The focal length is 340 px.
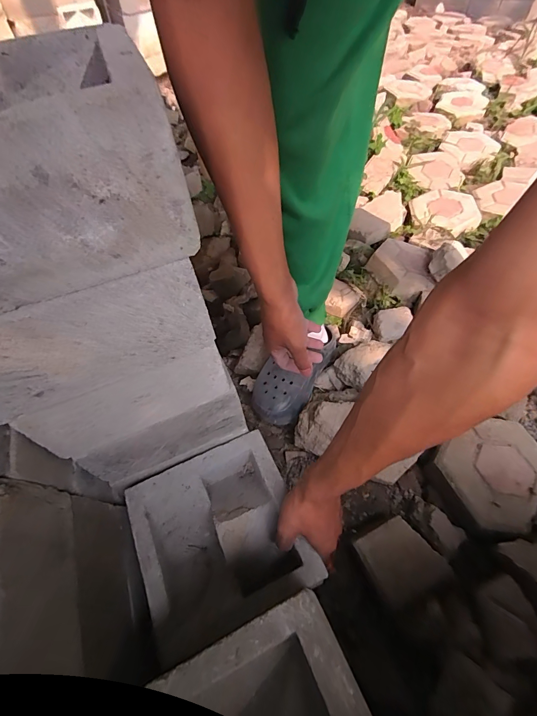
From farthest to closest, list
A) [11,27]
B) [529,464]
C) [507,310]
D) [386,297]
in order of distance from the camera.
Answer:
1. [11,27]
2. [386,297]
3. [529,464]
4. [507,310]

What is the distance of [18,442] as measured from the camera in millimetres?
313

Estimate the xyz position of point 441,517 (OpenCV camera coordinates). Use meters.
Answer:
(0.284, 0.262, 0.557)

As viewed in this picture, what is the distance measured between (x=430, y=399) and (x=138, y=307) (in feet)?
0.72

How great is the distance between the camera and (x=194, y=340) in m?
0.31

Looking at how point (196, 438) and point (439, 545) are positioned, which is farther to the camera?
point (439, 545)

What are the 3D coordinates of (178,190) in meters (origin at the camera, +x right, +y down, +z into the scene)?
(-0.056, -0.103, 0.209)

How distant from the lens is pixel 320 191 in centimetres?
48.5

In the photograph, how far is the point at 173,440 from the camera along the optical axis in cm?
43.2

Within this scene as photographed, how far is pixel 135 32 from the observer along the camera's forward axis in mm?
1885

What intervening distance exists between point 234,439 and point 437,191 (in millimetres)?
1100

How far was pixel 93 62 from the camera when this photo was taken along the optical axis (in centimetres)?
27.2

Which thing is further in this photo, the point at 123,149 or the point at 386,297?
the point at 386,297

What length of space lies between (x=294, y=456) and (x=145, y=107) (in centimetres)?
59.6

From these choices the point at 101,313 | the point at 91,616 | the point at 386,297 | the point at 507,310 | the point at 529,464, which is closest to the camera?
the point at 507,310

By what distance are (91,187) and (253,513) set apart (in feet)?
1.26

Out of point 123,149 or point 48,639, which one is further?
point 48,639

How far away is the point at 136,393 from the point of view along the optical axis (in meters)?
0.34

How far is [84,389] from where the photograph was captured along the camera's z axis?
0.30 meters

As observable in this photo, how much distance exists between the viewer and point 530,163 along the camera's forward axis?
47.83 inches

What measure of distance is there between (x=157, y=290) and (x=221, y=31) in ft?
0.61

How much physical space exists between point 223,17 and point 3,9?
190.5cm

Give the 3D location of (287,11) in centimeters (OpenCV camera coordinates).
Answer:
(1.9, -35.2, 34.5)
